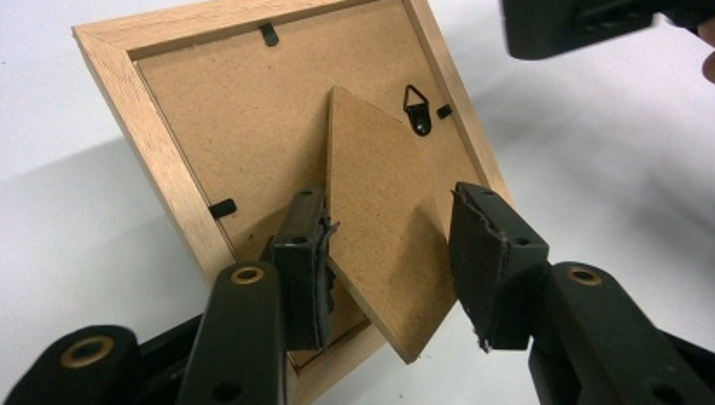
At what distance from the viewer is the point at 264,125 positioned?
0.107 meters

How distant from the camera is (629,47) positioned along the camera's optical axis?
0.321 metres

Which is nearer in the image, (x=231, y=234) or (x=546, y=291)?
(x=546, y=291)

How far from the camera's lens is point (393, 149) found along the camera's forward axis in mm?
113

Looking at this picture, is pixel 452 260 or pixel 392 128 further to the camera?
pixel 392 128

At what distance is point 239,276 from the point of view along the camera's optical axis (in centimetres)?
6.8

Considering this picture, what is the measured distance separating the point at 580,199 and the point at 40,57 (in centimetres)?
29.3

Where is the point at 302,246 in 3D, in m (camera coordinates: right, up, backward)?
(-0.010, -0.008, -0.066)

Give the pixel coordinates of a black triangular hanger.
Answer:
[416,108]

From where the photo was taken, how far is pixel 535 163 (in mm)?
221

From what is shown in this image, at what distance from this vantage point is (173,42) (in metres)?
0.096

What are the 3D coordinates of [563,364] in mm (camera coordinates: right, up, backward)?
(35, -28, -63)

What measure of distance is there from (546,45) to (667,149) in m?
0.211

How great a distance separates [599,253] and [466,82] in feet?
0.425

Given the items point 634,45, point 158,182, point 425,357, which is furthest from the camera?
point 634,45

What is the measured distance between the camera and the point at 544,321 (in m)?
0.065

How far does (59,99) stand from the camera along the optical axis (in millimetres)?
174

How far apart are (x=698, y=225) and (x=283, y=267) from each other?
27.0 cm
